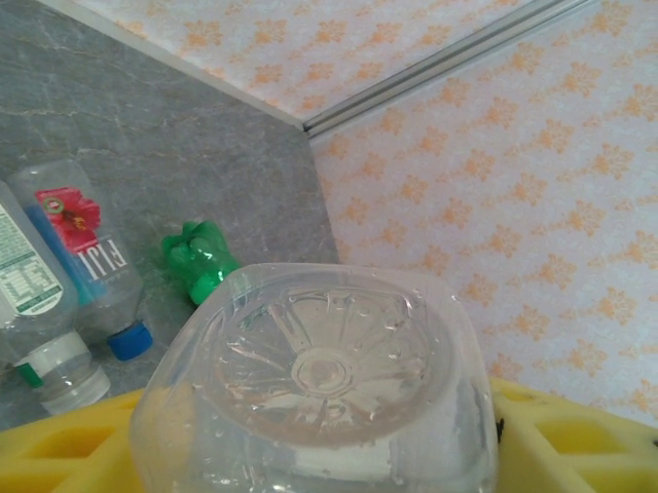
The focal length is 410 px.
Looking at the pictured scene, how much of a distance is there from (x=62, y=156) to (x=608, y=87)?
0.739 m

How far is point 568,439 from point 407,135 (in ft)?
2.473

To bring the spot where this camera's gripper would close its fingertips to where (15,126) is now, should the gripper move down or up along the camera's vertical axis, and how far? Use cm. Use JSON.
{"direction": "up", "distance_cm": 13.5}

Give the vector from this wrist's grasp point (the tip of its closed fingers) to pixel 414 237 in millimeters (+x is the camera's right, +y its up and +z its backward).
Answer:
(170, 53, -670)

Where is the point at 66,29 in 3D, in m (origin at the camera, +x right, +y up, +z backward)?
(-0.258, 0.219, -0.401)

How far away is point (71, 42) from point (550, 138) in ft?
2.207

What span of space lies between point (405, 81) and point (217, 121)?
1.234ft

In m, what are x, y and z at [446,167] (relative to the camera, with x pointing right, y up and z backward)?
(0.224, 0.145, -0.736)

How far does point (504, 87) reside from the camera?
0.688m

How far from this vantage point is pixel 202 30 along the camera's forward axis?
1.744 ft

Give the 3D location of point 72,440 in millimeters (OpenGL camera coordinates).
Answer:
(-45, -34, -71)

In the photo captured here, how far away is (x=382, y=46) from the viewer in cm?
67.1

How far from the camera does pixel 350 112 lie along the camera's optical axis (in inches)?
31.74

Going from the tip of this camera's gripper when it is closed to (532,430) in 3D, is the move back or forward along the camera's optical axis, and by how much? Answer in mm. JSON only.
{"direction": "back", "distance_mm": 28}

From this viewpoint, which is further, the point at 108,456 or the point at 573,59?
the point at 573,59

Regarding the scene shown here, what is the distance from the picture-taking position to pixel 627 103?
605 mm

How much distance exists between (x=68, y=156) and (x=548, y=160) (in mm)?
668

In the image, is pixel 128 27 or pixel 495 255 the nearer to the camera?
pixel 128 27

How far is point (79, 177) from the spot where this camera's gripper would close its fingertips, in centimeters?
30.3

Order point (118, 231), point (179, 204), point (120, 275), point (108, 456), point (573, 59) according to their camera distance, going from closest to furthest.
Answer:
1. point (108, 456)
2. point (120, 275)
3. point (118, 231)
4. point (179, 204)
5. point (573, 59)

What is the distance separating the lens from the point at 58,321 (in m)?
0.266

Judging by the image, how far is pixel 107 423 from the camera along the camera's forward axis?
72 mm

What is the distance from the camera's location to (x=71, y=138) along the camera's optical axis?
37.2 centimetres

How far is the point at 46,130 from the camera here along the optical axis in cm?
35.4

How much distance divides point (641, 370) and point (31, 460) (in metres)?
0.757

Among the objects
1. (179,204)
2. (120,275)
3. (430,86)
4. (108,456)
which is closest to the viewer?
(108,456)

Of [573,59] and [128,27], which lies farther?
[573,59]
